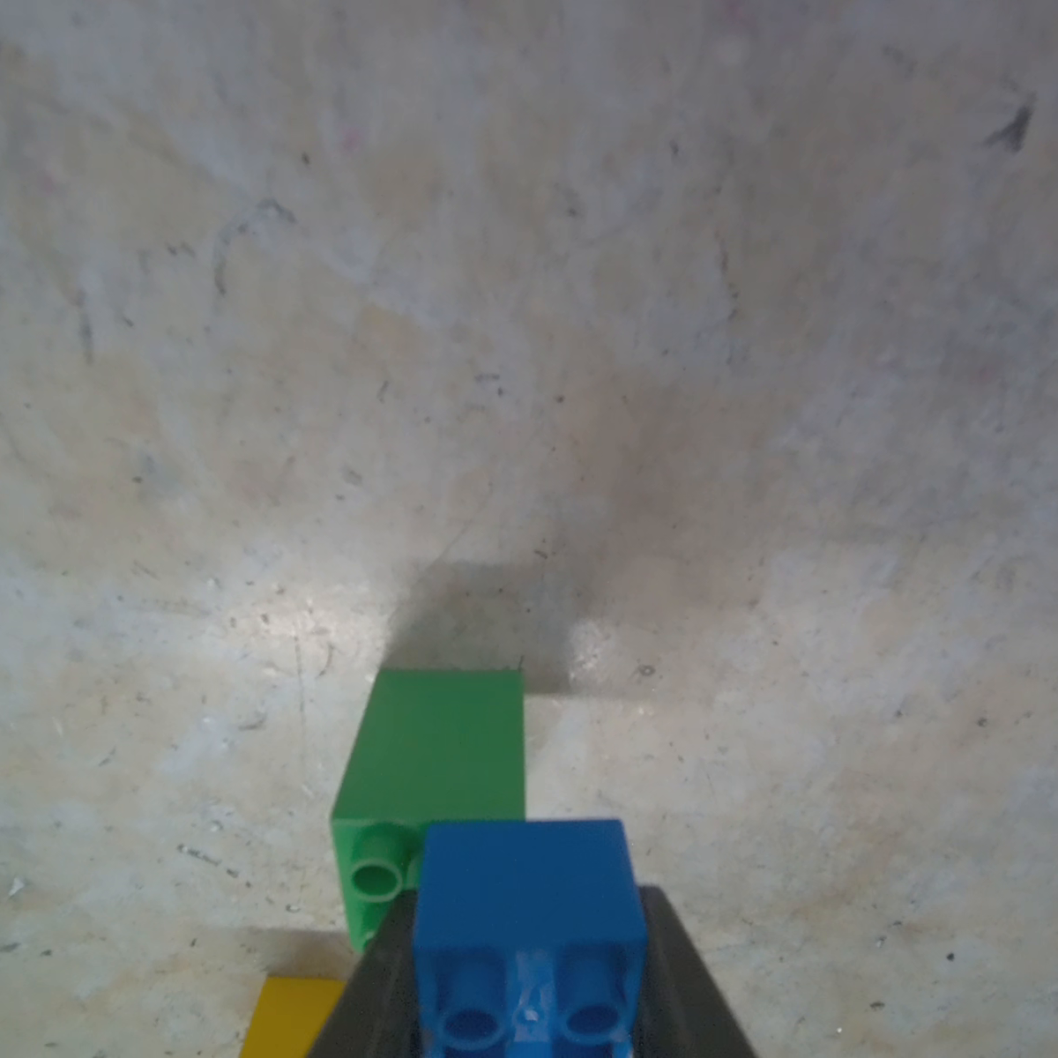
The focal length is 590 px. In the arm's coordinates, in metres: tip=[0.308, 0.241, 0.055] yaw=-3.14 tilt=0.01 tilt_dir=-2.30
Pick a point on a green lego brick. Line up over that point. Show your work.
Green lego brick: at (435, 765)
Where the gripper would land: (538, 900)
Error right in the image ≈ -0.018 m
Error up in the image ≈ 0.008 m
Image right, in the arm's axes = (cos(yaw), sin(yaw)) = (cos(-3.14), sin(-3.14)) = (-1.000, -0.002)
Image up, in the arm's axes = (-sin(yaw), cos(yaw)) = (0.002, -1.000)
Move = error right × image right + error up × image up = -0.018 × (-1.000, -0.002) + 0.008 × (0.002, -1.000) = (0.018, -0.008) m
New position = tip + move = (0.308, 0.241) + (0.018, -0.008) = (0.326, 0.233) m
Length of the move = √(0.018² + (-0.008)²) = 0.01970 m
Lined up already (within 0.02 m)? 0.01970 < 0.02, so yes
